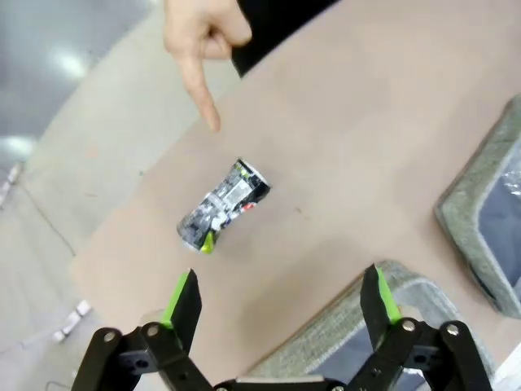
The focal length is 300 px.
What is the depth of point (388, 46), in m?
0.340
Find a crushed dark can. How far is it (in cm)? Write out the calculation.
Pixel: (242, 187)
Edge pixels: (188, 246), (256, 172)
Span in the image = sqrt((256 - 188)^2 + (246 - 172)^2) = 100 px
Real span ≈ 10.8 cm
Depth = focal length * real span / span in the image = 300 * 10.8 / 100 = 32.4 cm
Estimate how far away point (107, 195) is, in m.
1.309
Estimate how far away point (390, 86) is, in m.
0.340
